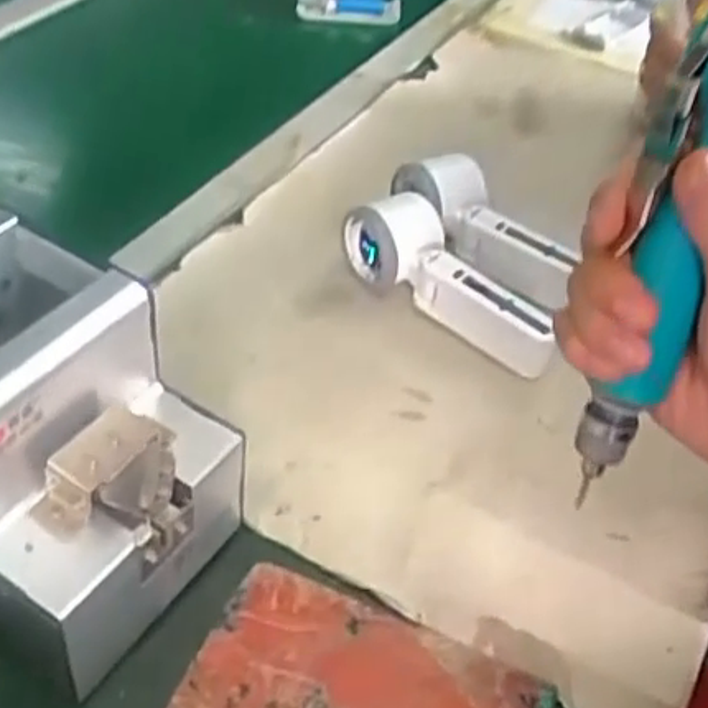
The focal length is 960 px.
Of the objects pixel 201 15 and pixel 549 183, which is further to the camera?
pixel 201 15

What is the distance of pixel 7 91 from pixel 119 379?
0.77 metres

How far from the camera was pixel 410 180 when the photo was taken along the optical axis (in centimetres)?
67.1

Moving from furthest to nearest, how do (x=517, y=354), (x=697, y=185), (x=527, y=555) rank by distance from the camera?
1. (x=517, y=354)
2. (x=527, y=555)
3. (x=697, y=185)

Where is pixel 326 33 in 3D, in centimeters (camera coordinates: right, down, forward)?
(-2.9, -34.1, 100.9)

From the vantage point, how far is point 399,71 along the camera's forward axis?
0.89 metres

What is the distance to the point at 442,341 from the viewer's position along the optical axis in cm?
63.3

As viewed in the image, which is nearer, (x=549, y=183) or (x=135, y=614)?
(x=135, y=614)

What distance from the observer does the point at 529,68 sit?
898 millimetres

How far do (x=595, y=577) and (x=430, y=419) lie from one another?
0.446ft

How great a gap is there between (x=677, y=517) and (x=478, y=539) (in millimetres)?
115

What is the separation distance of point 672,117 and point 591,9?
725 millimetres

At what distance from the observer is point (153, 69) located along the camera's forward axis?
44.64 inches

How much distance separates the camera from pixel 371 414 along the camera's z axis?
0.59 m

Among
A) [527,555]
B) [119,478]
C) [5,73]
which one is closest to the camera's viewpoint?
[119,478]

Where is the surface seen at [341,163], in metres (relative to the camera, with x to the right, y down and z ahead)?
(-0.010, -0.151, 0.757)

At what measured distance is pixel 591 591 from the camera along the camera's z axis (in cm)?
50.9

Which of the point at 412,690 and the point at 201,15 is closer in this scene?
the point at 412,690

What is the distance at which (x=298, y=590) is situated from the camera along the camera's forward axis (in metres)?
0.45

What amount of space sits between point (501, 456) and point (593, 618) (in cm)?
10.8

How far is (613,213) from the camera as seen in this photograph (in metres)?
0.36

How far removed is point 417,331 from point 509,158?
0.24m

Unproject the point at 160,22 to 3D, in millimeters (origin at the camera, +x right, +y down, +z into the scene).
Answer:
(-214, -367, 1048)
